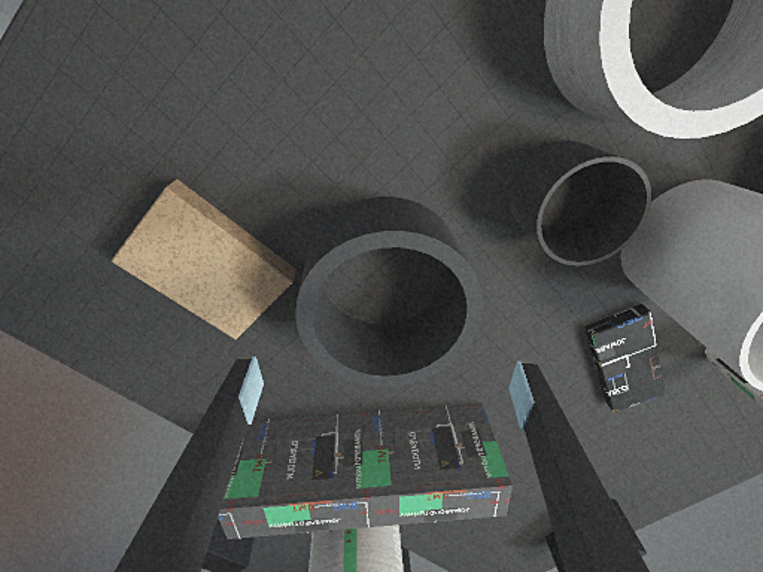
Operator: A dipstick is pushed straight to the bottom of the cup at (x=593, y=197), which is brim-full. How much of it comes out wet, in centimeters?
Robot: ~4 centimetres
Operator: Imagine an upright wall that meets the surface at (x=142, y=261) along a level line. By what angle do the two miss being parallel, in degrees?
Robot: ~90 deg
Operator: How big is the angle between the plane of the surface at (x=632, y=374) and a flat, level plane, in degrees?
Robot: ~0 deg
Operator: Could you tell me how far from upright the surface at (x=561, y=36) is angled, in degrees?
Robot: ~0 deg
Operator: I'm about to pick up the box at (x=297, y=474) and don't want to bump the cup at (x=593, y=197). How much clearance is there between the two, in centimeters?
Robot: ~14 centimetres
